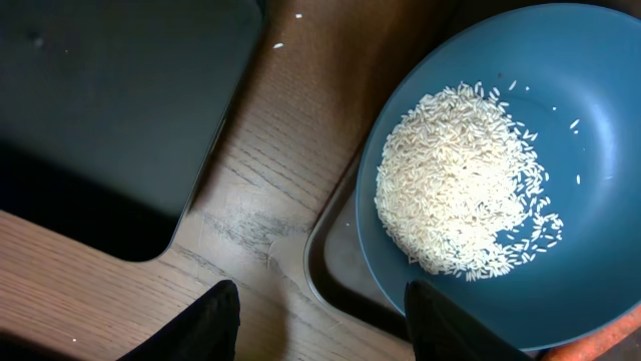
[request] Is the rice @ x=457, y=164 closer to the left or right edge of the photo?
[reply] right
[request] Would someone who claims the rice lies left of the image centre be mistaken?
[reply] yes
